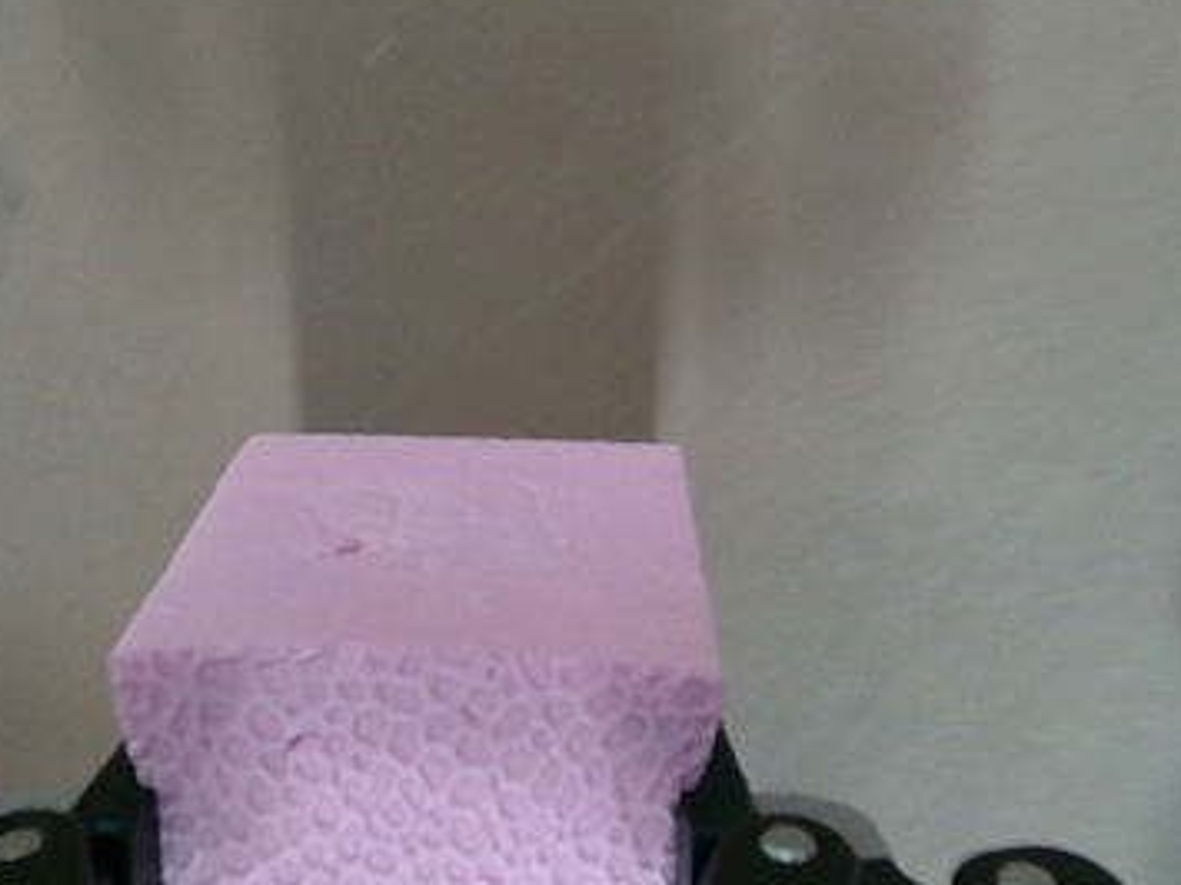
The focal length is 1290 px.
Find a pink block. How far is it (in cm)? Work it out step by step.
Position in the image: (417, 673)
Edge pixels: (131, 753), (706, 753)
Span in pixels = 706 - 131 = 575 px
Physical span: about 5.5 cm
Depth = focal length * physical span / span in pixels = 1290 * 5.5 / 575 = 12.3 cm
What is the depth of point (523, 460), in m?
0.164
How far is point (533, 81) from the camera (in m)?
0.205
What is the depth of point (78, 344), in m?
0.236
